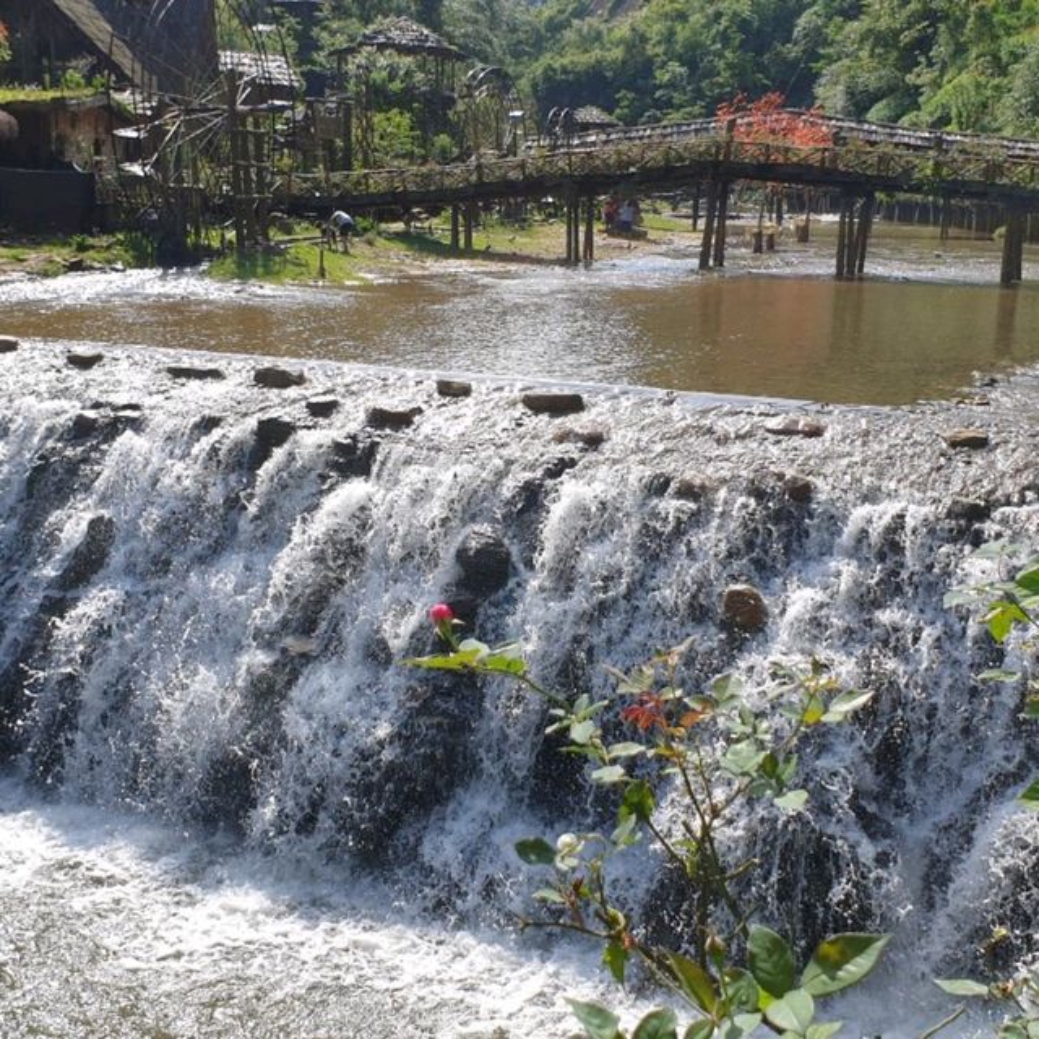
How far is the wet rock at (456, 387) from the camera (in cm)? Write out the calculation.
Endpoints: (436, 387), (472, 391)
True size ≈ 30.7 cm
Size in the image = √((472 − 436)² + (391 − 387)²) = 36 px
Focal length ≈ 1280 px
Distance = focal length × true size ÷ size in the image = 1280 × 30.7 ÷ 36 = 1091.6 cm
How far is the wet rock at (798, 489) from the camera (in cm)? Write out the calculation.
Endpoints: (783, 488), (814, 488)
True size ≈ 20.6 cm
Size in the image = 814 − 783 = 31 px
Distance = focal length × true size ÷ size in the image = 1280 × 20.6 ÷ 31 = 850.6 cm
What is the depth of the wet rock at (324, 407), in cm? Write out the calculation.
Endpoints: (305, 406), (338, 407)
True size ≈ 27.5 cm
Size in the image = √((338 − 305)² + (407 − 406)²) = 33 px
Distance = focal length × true size ÷ size in the image = 1280 × 27.5 ÷ 33 = 1066.7 cm
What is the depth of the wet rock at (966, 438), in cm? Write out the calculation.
Endpoints: (943, 438), (990, 439)
True size ≈ 32.6 cm
Size in the image = √((990 − 943)² + (439 − 438)²) = 47 px
Distance = focal length × true size ÷ size in the image = 1280 × 32.6 ÷ 47 = 887.8 cm
